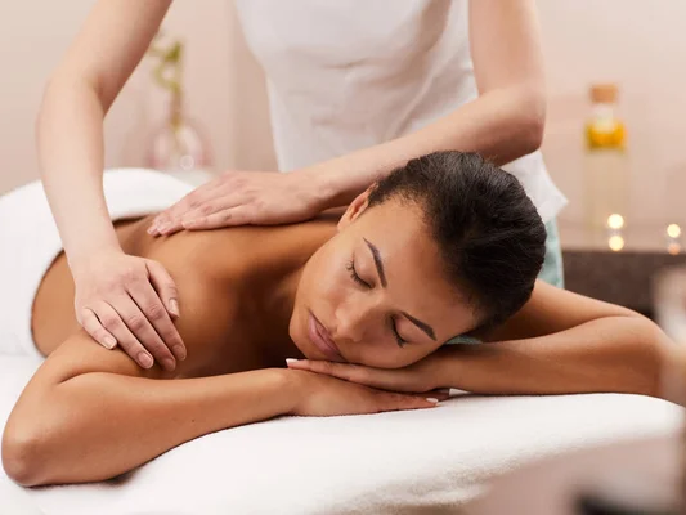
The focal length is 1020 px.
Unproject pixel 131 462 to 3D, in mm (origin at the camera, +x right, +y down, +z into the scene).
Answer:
(-253, 246, 1231)

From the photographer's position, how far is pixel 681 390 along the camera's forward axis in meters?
0.67

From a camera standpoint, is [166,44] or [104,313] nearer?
[104,313]

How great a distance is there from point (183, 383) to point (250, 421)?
100mm

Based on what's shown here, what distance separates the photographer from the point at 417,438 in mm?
1216

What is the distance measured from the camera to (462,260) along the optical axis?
4.46ft

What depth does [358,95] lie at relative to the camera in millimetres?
1939

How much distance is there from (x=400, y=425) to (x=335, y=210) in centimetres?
55

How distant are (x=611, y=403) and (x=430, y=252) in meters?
0.34

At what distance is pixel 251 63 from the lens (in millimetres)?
4079

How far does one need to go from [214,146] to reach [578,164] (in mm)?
1518

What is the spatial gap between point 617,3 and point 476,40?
170cm

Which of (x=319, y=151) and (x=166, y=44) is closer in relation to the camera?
(x=319, y=151)

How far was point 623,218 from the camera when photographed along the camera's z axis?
10.5ft

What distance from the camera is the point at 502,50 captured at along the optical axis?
1683 mm

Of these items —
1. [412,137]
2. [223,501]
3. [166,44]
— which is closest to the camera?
[223,501]

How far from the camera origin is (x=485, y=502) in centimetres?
71

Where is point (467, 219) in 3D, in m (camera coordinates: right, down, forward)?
(0.17, -0.05, 1.38)

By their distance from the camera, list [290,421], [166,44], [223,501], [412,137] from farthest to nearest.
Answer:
1. [166,44]
2. [412,137]
3. [290,421]
4. [223,501]

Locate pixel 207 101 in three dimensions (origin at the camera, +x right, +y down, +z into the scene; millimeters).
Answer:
(-539, -623, 4085)

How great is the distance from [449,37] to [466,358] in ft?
2.29

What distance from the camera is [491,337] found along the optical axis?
174 centimetres

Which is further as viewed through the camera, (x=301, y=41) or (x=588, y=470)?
(x=301, y=41)
